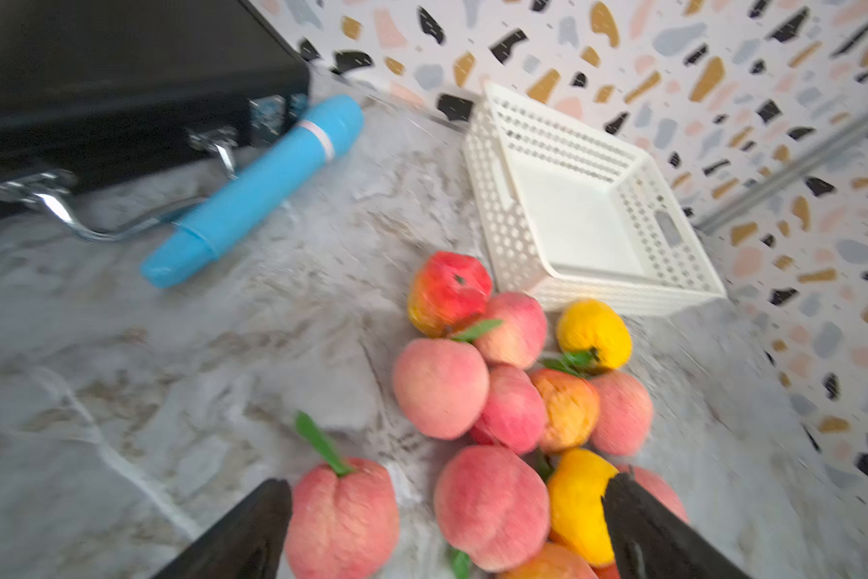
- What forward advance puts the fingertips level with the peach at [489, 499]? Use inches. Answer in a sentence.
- Along the gripper's pointing direction, the peach at [489, 499] lies ahead of the fingertips by 2.7 inches.
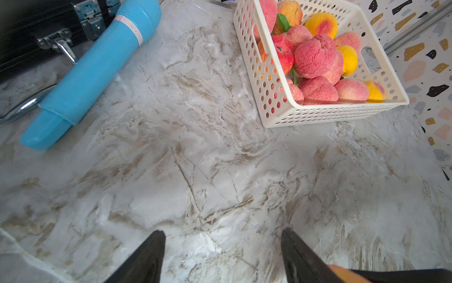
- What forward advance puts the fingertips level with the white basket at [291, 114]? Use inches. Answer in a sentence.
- Along the gripper's pointing direction, the white basket at [291, 114] lies ahead of the fingertips by 6.7 inches.
